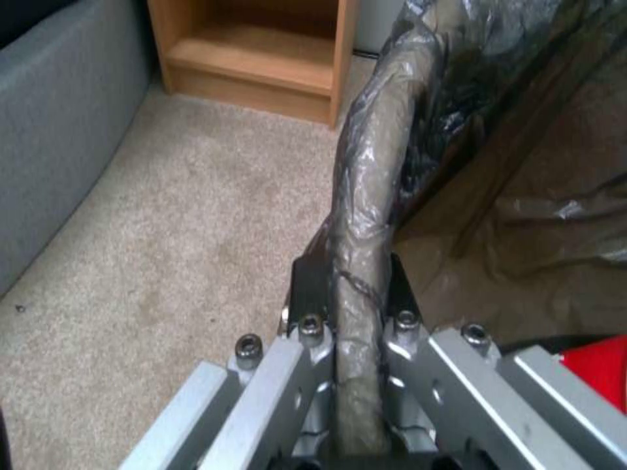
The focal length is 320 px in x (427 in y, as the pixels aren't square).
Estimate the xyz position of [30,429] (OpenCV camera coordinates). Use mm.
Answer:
(-320, 163, 355)

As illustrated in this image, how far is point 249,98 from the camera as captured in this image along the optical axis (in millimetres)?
735

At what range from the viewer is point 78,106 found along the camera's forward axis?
1.683ft

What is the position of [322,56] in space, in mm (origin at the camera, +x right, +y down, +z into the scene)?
(21, -327, 768)

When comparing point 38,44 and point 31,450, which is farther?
point 38,44

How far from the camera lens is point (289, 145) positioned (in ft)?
2.186

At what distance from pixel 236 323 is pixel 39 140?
34.6 cm

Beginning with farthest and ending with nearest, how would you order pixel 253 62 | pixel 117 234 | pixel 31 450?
pixel 253 62 → pixel 117 234 → pixel 31 450

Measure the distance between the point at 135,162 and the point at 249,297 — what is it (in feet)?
1.112

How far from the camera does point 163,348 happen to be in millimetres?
414

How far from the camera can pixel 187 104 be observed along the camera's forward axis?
2.385 ft

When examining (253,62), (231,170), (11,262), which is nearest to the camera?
(11,262)

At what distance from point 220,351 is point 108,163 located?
15.29 inches

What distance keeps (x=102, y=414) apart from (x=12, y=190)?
261mm

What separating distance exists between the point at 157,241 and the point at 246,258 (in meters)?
0.149

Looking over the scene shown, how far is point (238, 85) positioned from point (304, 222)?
339 millimetres

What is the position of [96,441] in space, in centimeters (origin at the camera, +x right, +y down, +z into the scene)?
(-24.4, 17.2, 35.3)

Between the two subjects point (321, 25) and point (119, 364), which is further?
point (321, 25)

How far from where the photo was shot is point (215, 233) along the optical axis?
524 mm

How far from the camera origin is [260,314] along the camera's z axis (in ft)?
1.464

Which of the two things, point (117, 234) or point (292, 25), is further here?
point (292, 25)

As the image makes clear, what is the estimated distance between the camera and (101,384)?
386mm

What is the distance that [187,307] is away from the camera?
44.9 centimetres
